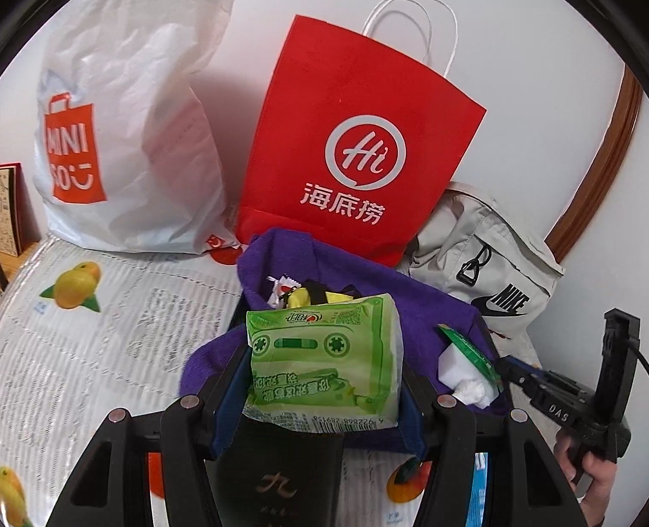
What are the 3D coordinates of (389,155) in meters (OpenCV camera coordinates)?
(0.068, -0.114, 0.254)

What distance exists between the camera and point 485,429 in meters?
0.060

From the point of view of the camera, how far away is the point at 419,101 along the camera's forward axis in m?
0.214

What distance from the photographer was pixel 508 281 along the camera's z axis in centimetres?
32.7

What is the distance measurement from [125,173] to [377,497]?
13.19 inches

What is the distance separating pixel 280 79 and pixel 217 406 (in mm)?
251

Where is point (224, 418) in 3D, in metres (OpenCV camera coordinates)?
(-0.033, 0.050, 0.070)

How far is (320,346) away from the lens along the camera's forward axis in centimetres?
9.5

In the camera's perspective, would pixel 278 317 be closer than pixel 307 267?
Yes

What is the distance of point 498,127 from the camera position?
339mm

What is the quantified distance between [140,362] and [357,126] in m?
0.291

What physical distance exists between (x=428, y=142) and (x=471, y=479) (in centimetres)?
28.5

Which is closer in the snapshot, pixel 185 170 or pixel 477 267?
pixel 185 170

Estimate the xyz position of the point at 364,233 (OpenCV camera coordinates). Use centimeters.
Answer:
(4.9, -3.7, 31.9)

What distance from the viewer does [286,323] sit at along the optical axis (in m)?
0.104

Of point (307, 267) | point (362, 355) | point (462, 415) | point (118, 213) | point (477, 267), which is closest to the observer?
point (462, 415)

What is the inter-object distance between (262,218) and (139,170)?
0.530 ft

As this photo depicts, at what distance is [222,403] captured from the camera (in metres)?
0.073

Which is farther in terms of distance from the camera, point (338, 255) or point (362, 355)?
point (338, 255)

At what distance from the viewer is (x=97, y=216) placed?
0.168 metres

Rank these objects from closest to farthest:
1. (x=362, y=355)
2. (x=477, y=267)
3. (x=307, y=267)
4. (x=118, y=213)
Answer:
(x=362, y=355)
(x=118, y=213)
(x=307, y=267)
(x=477, y=267)

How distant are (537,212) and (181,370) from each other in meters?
0.721

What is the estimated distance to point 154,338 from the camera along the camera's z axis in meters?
0.187
